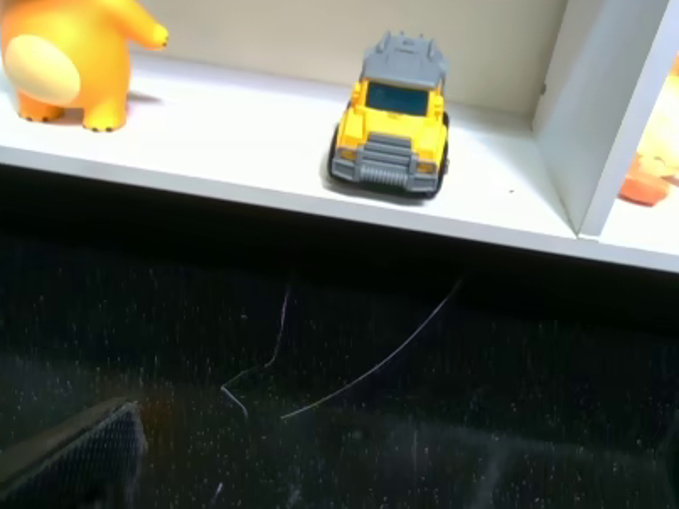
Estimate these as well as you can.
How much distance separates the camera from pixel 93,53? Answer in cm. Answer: 30.4 cm
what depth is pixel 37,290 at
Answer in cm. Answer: 35.3 cm
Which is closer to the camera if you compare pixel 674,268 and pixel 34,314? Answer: pixel 674,268
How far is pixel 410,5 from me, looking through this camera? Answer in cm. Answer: 41.6 cm
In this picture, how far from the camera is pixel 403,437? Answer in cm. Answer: 28.1 cm
